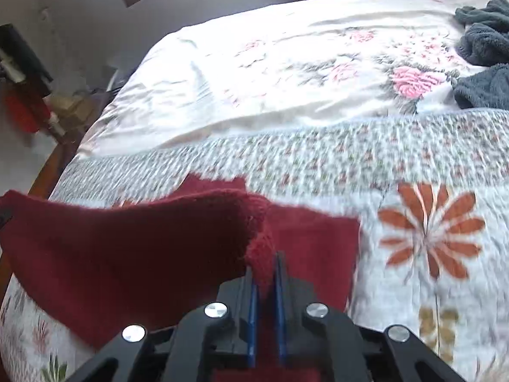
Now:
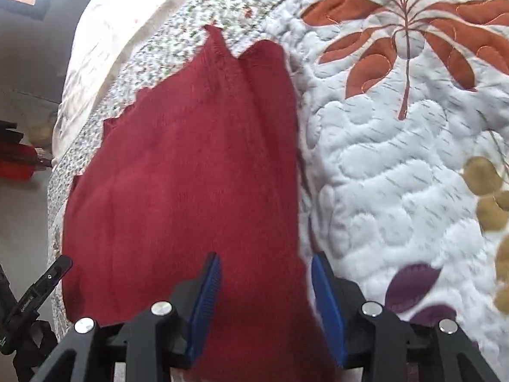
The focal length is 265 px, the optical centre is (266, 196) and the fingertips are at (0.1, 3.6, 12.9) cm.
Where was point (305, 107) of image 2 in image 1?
[362, 260]
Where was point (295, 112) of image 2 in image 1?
[355, 259]
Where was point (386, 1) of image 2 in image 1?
[419, 226]
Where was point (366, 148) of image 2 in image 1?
[386, 292]
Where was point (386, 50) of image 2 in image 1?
[409, 251]
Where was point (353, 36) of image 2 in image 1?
[398, 238]
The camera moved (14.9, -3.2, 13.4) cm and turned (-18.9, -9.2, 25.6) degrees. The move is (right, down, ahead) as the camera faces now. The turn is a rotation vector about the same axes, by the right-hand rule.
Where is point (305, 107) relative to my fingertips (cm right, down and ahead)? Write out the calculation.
Same point in image 1: (362, 260)
Lens distortion: too large to triangulate
Depth ≈ 15.8 cm
Right of the camera ≈ 2.4 cm
Down from the camera ≈ -5.6 cm
From the fingertips = (right, down, depth) - fingertips = (2.4, -5.6, 15.8) - (0.1, 3.6, 12.9) = (2.3, -9.2, 2.9) cm
Between the fingers? no
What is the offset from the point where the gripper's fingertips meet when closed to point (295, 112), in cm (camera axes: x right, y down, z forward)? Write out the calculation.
Same point in image 1: (355, 259)
Lens distortion: too large to triangulate
Depth ≈ 16.2 cm
Right of the camera ≈ 1.8 cm
Down from the camera ≈ -5.3 cm
From the fingertips = (right, down, depth) - fingertips = (1.8, -5.3, 16.2) - (0.1, 3.6, 12.9) = (1.7, -8.9, 3.3) cm
Between the fingers? no
